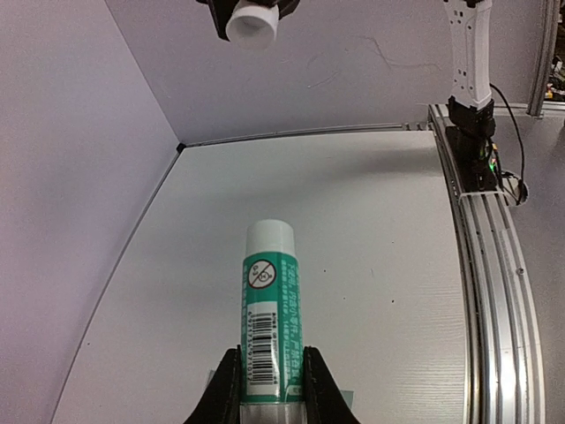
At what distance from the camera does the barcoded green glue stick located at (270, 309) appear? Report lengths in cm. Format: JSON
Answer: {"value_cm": 8.6}
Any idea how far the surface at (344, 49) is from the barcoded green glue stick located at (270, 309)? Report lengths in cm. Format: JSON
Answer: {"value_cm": 67.1}
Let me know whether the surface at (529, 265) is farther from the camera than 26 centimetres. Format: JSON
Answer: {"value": true}
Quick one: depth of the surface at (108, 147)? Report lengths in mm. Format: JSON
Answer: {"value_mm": 639}
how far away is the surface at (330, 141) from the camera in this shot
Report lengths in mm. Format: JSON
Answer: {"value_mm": 712}
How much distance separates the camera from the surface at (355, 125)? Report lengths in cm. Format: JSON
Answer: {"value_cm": 75.8}
